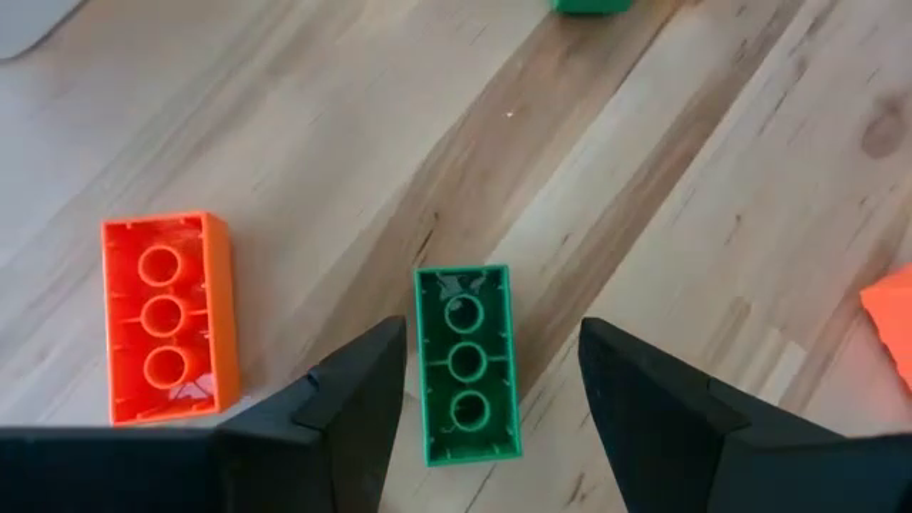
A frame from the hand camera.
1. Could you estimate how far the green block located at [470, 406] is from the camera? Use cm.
15.7 centimeters
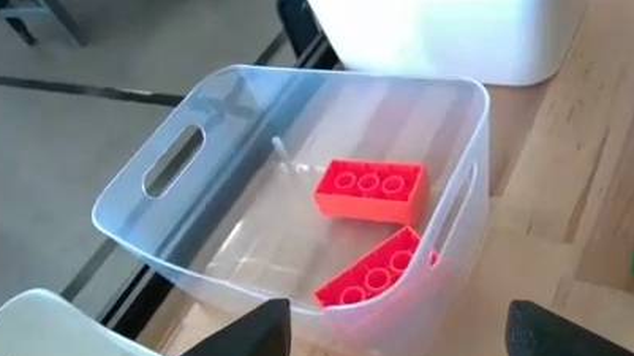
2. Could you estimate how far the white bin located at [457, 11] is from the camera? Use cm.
32.9 centimeters
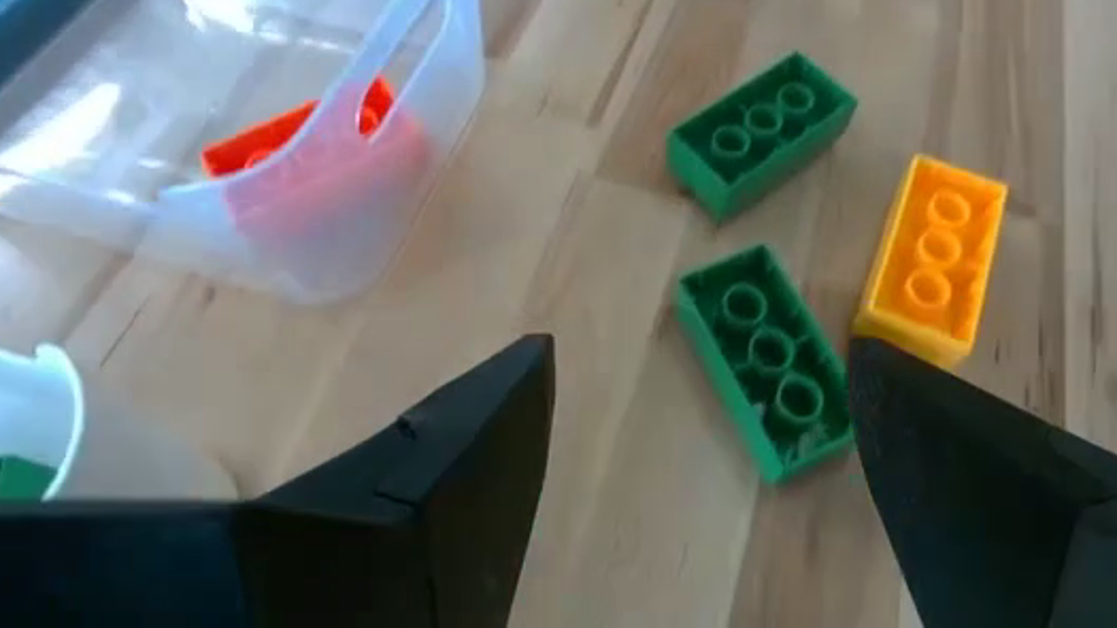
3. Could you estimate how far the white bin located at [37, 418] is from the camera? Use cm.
20.0 centimeters
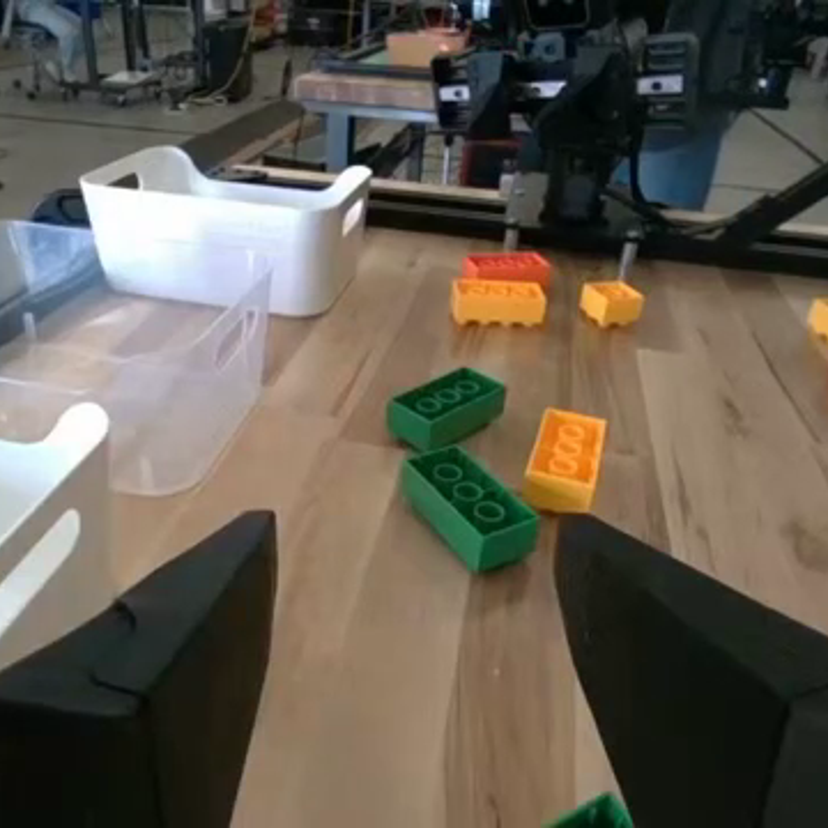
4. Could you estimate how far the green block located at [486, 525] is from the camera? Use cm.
31.7 centimeters
